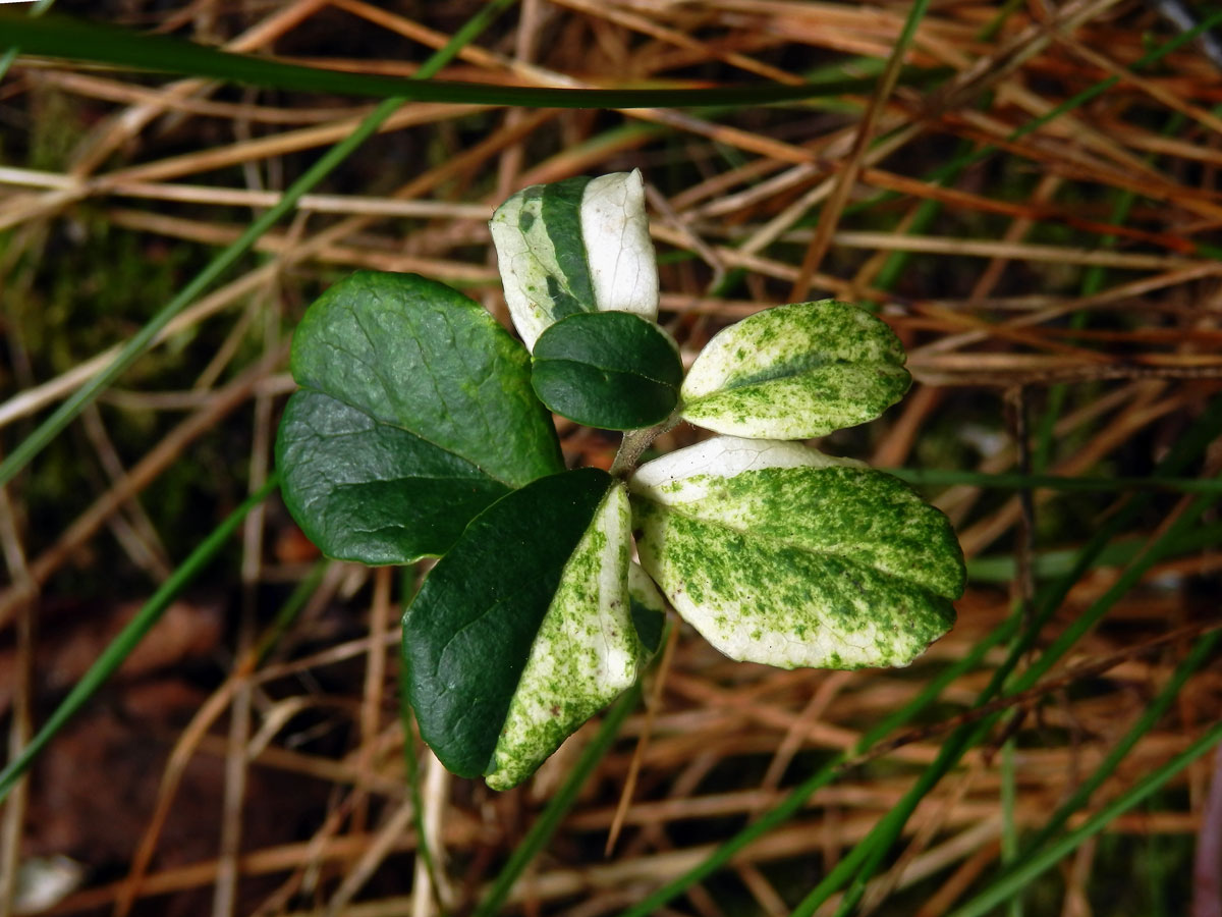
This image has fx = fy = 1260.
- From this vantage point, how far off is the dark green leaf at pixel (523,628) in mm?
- about 80 mm
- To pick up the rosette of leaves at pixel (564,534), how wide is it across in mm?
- about 45 mm
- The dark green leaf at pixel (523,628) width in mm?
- about 15 mm
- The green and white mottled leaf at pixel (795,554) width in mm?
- about 14 mm
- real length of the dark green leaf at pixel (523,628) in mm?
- about 21 mm
